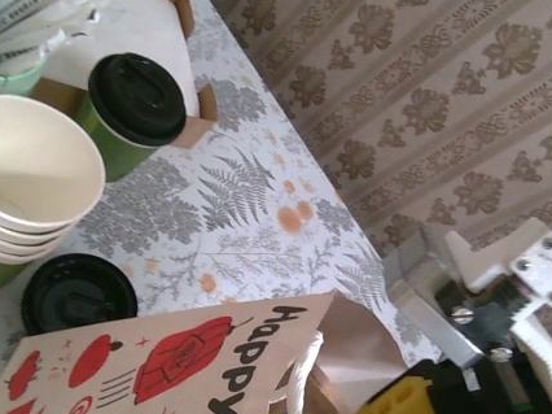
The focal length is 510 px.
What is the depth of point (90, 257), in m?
0.440
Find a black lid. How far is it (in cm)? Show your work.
Location: (136, 95)
Edges: (96, 65), (181, 133)
Apparent span = √((181 − 96)² + (133 − 65)²) = 109 px
Real span ≈ 8.7 cm
Depth = focal length × real span ÷ apparent span = 510 × 8.7 ÷ 109 = 40.7 cm
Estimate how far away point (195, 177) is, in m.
0.598
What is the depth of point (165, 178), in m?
0.568
